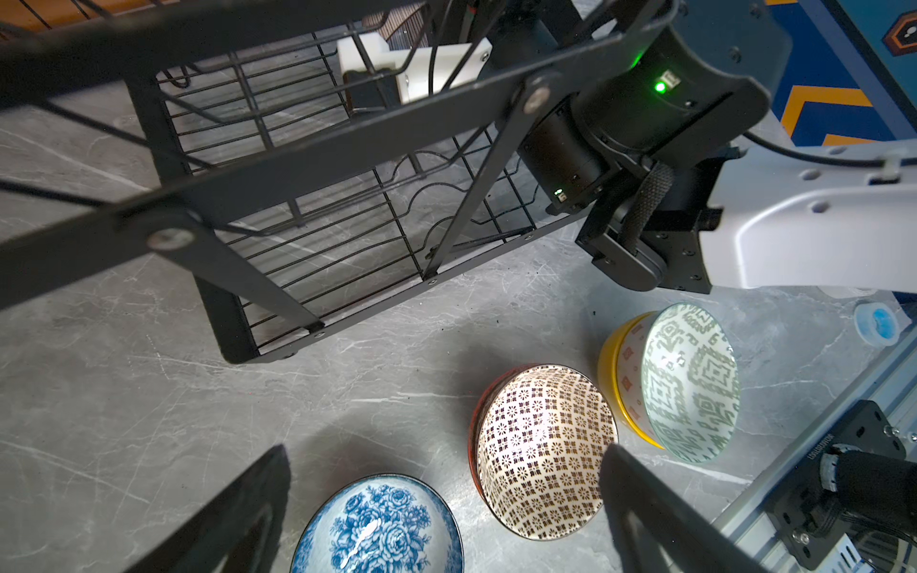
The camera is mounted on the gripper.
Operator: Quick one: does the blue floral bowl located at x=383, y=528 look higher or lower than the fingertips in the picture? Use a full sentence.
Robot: In the picture, the blue floral bowl located at x=383, y=528 appears lower than the fingertips.
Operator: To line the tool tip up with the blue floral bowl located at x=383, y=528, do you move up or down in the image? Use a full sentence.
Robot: From the wrist cam's viewpoint, getting the tool on the blue floral bowl means going down.
